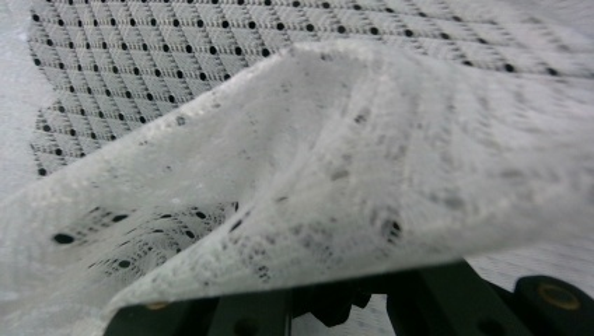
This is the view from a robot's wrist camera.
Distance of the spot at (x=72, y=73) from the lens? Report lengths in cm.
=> The spot at (x=72, y=73) appears at a camera distance of 18.2 cm.
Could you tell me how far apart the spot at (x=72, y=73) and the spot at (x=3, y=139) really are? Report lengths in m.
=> The Euclidean distance from the spot at (x=72, y=73) to the spot at (x=3, y=139) measures 0.052 m.
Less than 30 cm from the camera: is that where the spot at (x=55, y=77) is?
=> yes
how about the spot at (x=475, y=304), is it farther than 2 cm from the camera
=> yes
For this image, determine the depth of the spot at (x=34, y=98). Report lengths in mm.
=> Measured from the camera, the spot at (x=34, y=98) is 172 mm away.
